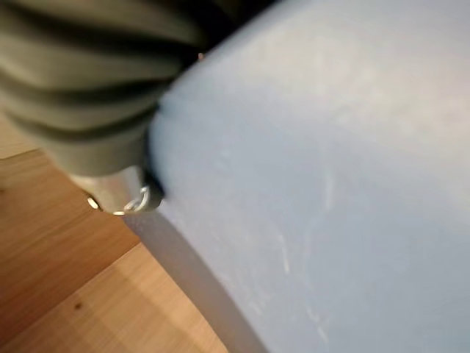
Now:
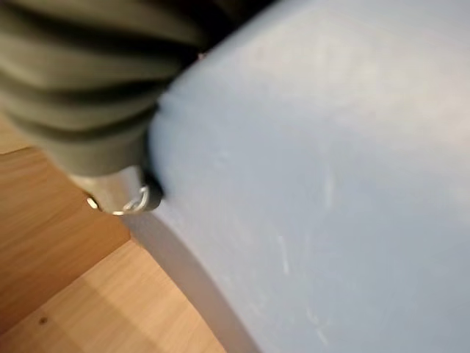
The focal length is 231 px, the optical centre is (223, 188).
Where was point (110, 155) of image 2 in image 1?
on the gripper
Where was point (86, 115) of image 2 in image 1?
on the gripper
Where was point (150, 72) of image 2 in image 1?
on the gripper
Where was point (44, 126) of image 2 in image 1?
on the gripper
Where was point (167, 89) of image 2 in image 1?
on the gripper
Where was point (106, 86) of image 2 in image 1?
on the gripper
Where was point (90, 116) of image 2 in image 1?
on the gripper
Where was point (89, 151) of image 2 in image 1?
on the gripper
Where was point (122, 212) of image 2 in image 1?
on the gripper
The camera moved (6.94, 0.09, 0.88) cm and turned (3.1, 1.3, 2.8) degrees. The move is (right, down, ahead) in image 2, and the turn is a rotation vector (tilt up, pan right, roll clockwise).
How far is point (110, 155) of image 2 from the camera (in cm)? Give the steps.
Same point in image 1: it moves with the camera, so can't triangulate
Estimated depth ≈ 7.6 cm
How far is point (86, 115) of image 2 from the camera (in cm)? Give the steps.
Same point in image 1: it moves with the camera, so can't triangulate
Estimated depth ≈ 6.2 cm
